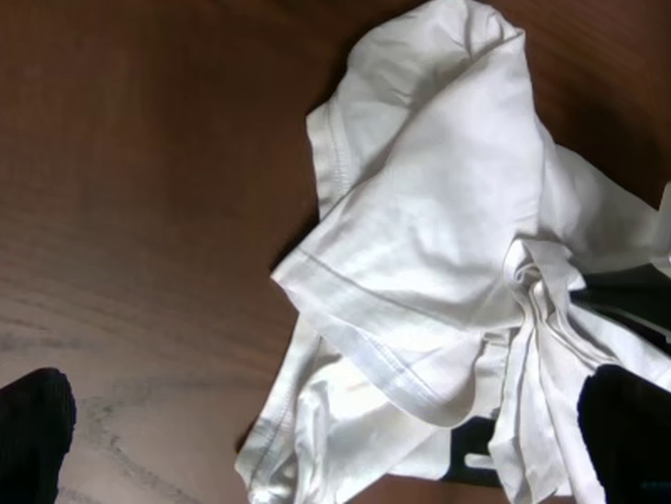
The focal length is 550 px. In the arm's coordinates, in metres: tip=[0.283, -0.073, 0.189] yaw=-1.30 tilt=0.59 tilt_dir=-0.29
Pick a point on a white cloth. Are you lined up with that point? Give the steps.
White cloth: at (471, 213)
Spot straight below the gripper: (197, 281)
Error right in the picture ≈ 0.152 m
Error up in the picture ≈ 0.037 m
Picture right, in the arm's axes = (cos(yaw), sin(yaw)) = (cos(-1.30), sin(-1.30)) = (0.267, -0.964)
Picture up, in the arm's axes = (-sin(yaw), cos(yaw)) = (0.964, 0.267)
Move = error right × picture right + error up × picture up = 0.152 × (0.267, -0.964) + 0.037 × (0.964, 0.267) = (0.076, -0.137) m
Goal = tip + move = (0.283, -0.073) + (0.076, -0.137) = (0.359, -0.210) m
Distance to move = √(0.076² + (-0.137)²) = 0.157 m
Lined up (within 0.02 m)? 0.157 ≥ 0.02, so no
